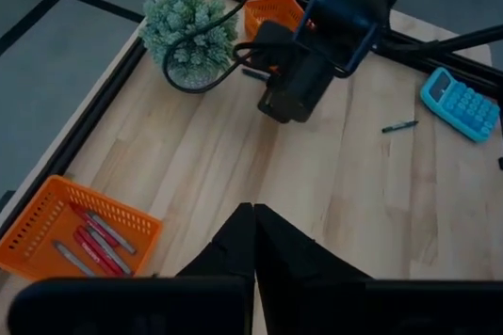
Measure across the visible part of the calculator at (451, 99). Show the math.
True span ≈ 15.3 cm
Endpoints: (427, 82), (493, 129)
Apparent span = √((493 − 427)² + (129 − 82)²) = 81 px
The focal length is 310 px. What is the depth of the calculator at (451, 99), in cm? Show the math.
Distance = focal length × true span / apparent span = 310 × 15.3 / 81 = 58.6 cm
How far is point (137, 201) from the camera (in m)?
0.431
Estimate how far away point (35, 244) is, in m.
0.375
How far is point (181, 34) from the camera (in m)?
0.426
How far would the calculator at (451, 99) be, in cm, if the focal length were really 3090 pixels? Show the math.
Distance = focal length × true span / apparent span = 3090 × 15.3 / 81 = 583.7 cm
